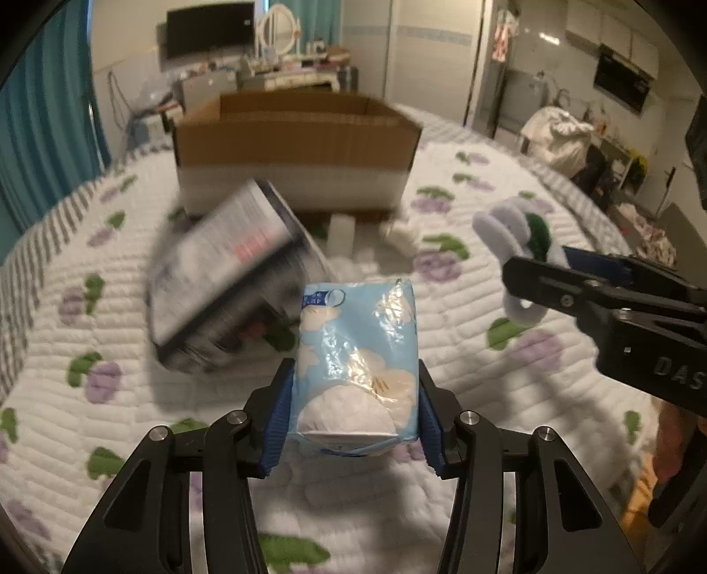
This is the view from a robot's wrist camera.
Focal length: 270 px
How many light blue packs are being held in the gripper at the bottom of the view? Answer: There is one light blue pack in the gripper.
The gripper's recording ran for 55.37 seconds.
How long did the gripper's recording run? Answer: The recording ran for 55.37 seconds.
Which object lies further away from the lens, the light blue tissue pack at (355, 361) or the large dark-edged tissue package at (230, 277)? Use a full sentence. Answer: For the light blue tissue pack at (355, 361) versus the large dark-edged tissue package at (230, 277), the deeper object is the large dark-edged tissue package.
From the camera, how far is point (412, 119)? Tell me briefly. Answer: The z-distance from the camera to point (412, 119) is 22 centimetres.
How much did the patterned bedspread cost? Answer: I can't tell the bedspread's price from the photo.
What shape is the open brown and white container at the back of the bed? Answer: Rectangular, like a box
